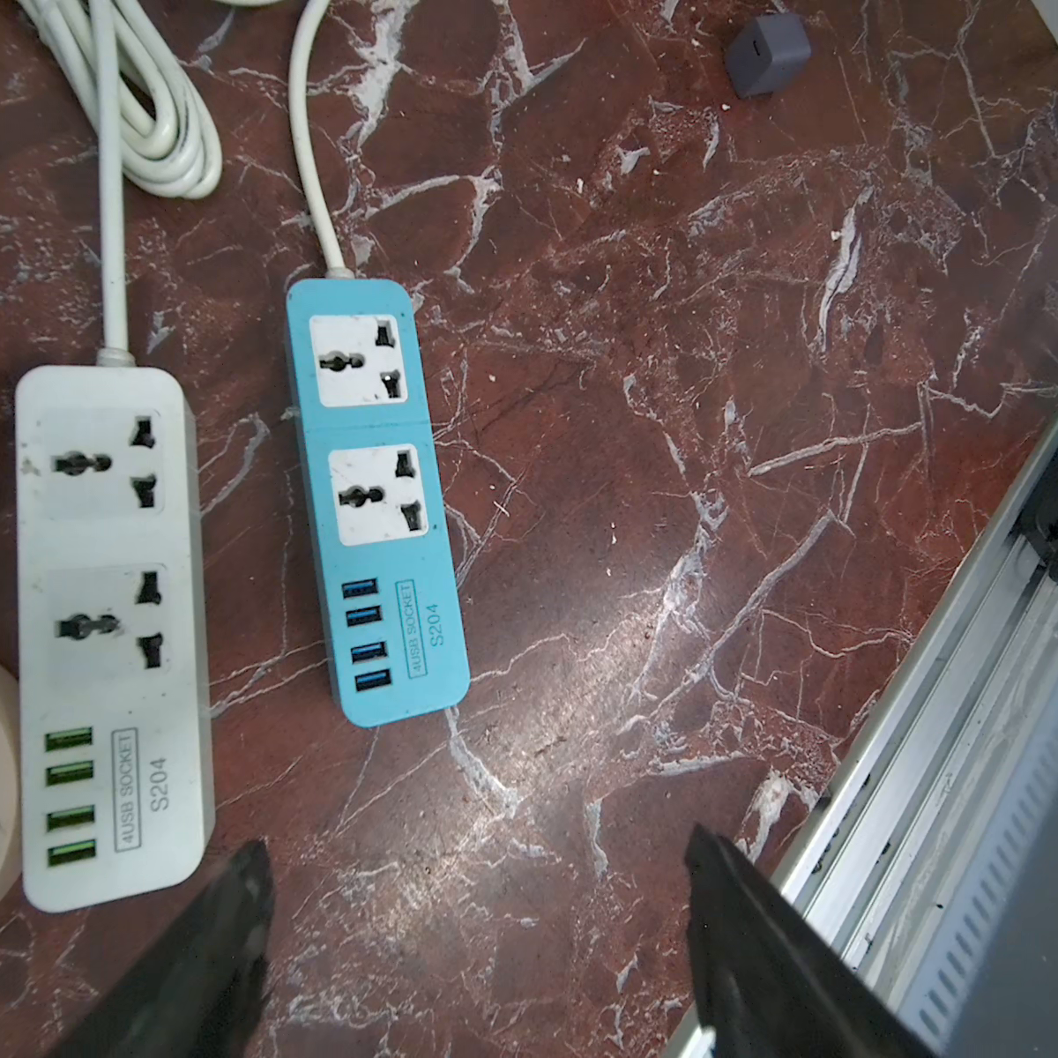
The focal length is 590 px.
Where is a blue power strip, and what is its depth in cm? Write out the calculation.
Position in the image: (370, 457)
Edges: (340, 280), (407, 716)
Size in pixels = sqrt((407 - 340)^2 + (716 - 280)^2) = 441 px
Real size: about 15.8 cm
Depth = focal length * real size / size in pixels = 590 * 15.8 / 441 = 21.1 cm
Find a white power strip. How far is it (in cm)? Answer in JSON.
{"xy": [117, 769], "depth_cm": 18.5}
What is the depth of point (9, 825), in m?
0.175
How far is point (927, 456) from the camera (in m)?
0.373
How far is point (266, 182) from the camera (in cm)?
25.9
